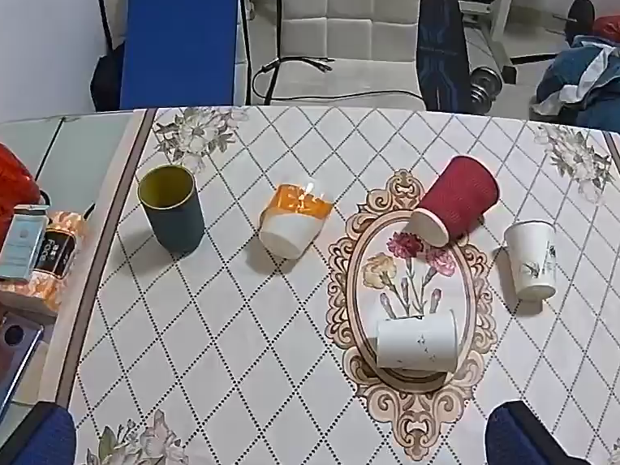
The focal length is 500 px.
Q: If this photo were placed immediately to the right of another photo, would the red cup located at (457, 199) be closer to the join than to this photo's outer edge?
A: No
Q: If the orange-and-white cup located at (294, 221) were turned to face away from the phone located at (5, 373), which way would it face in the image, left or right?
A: Right
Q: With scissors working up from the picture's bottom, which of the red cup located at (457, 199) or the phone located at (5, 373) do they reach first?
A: The phone
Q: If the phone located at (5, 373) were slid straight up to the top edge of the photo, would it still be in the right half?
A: No
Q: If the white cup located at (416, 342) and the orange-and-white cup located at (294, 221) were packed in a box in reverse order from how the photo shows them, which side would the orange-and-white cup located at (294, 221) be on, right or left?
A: Right
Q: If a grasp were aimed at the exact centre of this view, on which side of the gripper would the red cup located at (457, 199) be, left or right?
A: Right
